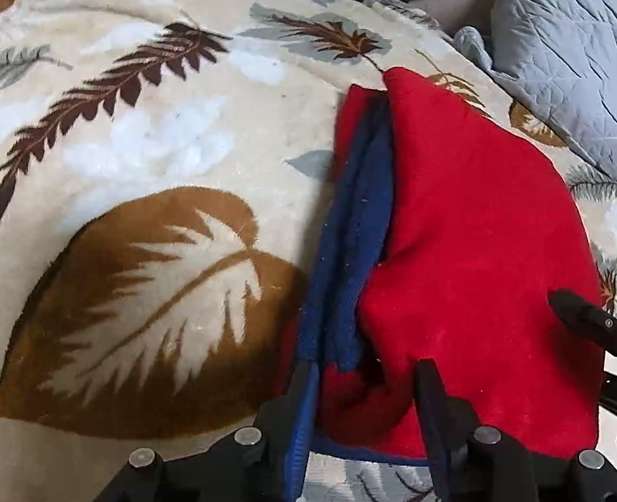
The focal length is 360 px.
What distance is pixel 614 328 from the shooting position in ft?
0.432

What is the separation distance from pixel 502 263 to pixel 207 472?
0.546 ft

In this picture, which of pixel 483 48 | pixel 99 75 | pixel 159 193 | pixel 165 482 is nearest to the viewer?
pixel 165 482

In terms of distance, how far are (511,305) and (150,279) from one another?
173 mm

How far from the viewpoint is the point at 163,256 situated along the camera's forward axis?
15.1 centimetres

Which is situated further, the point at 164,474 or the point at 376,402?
the point at 376,402

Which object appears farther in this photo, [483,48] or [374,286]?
[483,48]

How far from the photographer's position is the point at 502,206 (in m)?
0.188

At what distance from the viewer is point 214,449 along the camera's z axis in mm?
72

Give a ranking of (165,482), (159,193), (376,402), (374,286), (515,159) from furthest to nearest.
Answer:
1. (515,159)
2. (159,193)
3. (374,286)
4. (376,402)
5. (165,482)

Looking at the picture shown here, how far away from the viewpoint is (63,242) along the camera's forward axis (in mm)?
138

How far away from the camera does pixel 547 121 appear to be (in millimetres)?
391

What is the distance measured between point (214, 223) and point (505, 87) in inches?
16.39

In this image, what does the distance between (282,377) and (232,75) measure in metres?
0.201

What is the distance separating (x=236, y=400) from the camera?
134 mm

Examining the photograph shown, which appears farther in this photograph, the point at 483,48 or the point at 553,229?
the point at 483,48

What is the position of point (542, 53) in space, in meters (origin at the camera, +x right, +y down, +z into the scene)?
(0.284, -0.265, 0.328)

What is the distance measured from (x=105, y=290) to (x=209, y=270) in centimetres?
5.0

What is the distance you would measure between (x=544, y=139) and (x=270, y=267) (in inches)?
17.30

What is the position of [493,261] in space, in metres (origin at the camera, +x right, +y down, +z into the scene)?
(0.094, 0.005, 0.164)

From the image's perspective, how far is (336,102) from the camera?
25.0 cm

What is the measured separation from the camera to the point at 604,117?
352mm

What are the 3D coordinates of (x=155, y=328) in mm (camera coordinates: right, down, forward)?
(-64, 31, 135)
